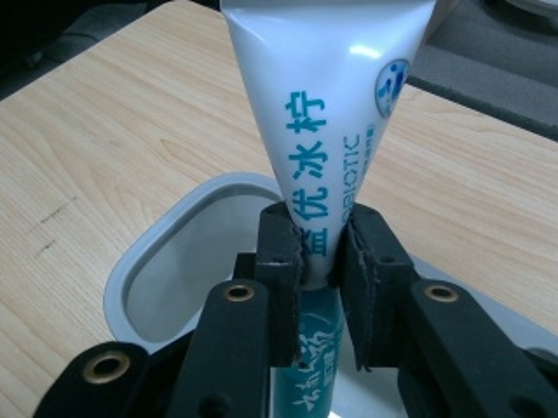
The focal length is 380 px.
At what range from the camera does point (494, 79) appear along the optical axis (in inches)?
50.20

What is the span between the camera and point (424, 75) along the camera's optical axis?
129.1 cm

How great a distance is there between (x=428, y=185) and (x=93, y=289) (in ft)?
0.804

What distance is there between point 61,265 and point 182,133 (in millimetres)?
137

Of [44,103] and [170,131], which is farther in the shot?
[44,103]

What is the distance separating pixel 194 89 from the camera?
352 mm

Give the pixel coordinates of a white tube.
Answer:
(325, 96)

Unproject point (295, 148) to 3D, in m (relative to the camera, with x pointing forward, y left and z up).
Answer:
(0.078, -0.003, 0.012)

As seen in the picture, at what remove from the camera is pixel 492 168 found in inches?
11.53

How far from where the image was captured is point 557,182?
11.20 inches

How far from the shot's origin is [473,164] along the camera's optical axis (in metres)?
0.296

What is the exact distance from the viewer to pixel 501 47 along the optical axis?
1375mm

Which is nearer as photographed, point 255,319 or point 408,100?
point 255,319

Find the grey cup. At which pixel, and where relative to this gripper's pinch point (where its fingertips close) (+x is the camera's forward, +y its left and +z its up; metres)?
(176, 227), offset (0.028, 0.048, 0.000)

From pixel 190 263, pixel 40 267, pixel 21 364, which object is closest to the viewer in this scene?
pixel 190 263

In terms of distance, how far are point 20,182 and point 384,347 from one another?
0.314 meters

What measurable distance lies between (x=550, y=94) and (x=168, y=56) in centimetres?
132.8

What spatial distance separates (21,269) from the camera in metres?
0.251

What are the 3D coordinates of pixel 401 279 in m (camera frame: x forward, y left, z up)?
(0.075, -0.025, -0.014)
